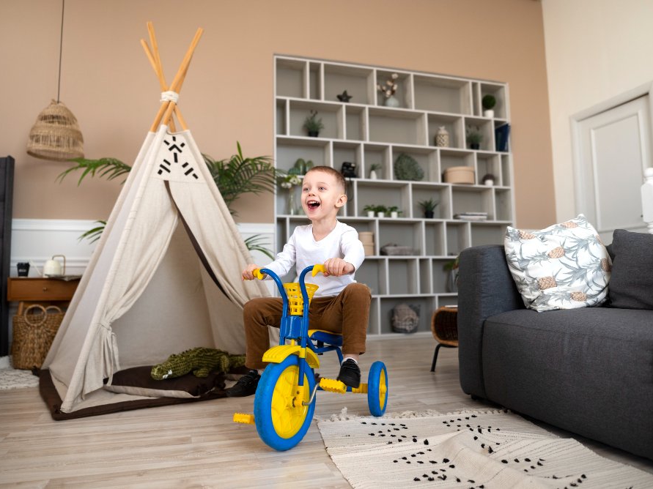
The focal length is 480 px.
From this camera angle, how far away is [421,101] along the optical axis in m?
4.68

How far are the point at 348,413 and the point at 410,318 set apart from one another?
2507 millimetres

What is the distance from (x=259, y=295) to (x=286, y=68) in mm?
2624

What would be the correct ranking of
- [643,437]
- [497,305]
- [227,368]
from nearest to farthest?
[643,437], [497,305], [227,368]

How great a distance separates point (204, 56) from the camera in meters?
3.89

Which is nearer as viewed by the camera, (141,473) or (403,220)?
(141,473)

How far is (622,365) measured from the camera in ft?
4.22

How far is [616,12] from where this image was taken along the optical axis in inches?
160

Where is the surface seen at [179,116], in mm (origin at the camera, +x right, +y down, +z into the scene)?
(-784, -689, 2583)

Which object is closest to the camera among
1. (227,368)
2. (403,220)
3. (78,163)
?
(227,368)

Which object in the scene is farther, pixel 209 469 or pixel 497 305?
pixel 497 305

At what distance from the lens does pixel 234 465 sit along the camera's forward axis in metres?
1.32

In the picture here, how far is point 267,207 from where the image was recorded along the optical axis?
3.91m

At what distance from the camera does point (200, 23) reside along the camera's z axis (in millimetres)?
3914

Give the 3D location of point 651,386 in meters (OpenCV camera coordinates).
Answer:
(0.84, 0.37, 1.21)

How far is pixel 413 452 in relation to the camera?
1.37 m

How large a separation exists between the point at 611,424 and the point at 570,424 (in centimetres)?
15

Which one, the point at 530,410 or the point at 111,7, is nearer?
the point at 530,410

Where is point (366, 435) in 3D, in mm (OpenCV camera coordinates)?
(126, 610, 1520)

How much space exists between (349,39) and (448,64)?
3.33 feet

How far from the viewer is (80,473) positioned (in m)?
1.28

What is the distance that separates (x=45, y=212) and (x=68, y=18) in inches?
58.0

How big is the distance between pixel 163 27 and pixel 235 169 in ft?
4.53
